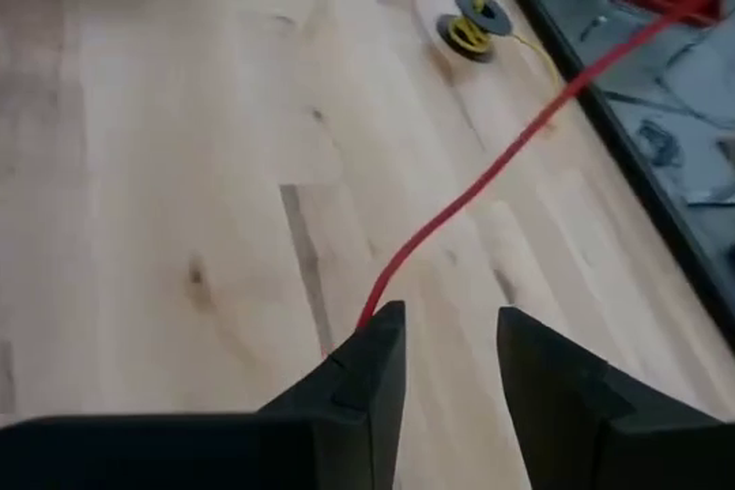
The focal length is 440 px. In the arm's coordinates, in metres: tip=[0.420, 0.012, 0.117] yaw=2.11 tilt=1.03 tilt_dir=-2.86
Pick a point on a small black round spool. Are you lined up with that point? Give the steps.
Small black round spool: at (443, 26)
Going straight down, the gripper lands at: (330, 430)
Offset right in the picture ≈ 0.066 m
Offset up in the picture ≈ 0.383 m
Picture right, in the arm's axes = (cos(yaw), sin(yaw)) = (cos(2.11), sin(2.11)) = (-0.513, 0.858)
Picture up, in the arm's axes = (-sin(yaw), cos(yaw)) = (-0.858, -0.513)
Move = offset right × picture right + offset up × picture up = 0.066 × (-0.513, 0.858) + 0.383 × (-0.858, -0.513) = (-0.362, -0.140) m
New position = tip + move = (0.420, 0.012) + (-0.362, -0.140) = (0.058, -0.128) m
Length of the move = √((-0.362)² + (-0.140)²) = 0.388 m
Lined up (within 0.02 m)? 0.388 ≥ 0.02, so no
